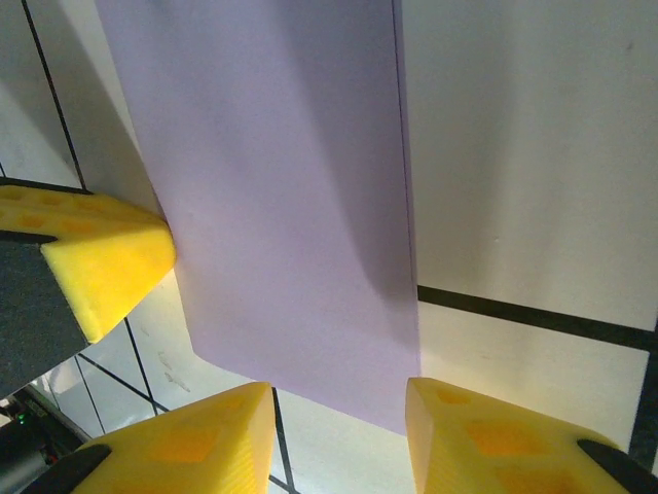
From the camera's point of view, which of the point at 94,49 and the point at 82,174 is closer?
the point at 94,49

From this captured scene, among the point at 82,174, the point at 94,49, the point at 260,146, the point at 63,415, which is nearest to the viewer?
the point at 260,146

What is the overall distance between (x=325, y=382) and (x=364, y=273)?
43 millimetres

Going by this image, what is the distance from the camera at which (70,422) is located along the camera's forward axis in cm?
36.7

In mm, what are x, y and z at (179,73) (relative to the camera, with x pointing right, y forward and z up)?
(-42, 113, 50)

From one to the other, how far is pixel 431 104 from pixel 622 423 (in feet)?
0.226

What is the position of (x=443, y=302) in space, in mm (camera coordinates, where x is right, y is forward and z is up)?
(25, 88, -11)

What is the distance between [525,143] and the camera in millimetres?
68

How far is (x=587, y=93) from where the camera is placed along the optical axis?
6.1 centimetres

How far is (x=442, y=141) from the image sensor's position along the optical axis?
76 mm

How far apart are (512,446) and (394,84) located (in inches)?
2.67

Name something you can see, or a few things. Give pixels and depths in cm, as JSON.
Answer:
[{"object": "sheet", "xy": [279, 185], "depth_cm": 10.5}]

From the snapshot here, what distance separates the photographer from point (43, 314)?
0.116 m

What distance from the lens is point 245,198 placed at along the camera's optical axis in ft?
0.377

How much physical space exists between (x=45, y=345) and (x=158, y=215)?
0.054 meters

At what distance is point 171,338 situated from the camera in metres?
0.176

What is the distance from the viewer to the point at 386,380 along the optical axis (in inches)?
4.22

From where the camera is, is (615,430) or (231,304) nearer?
(615,430)
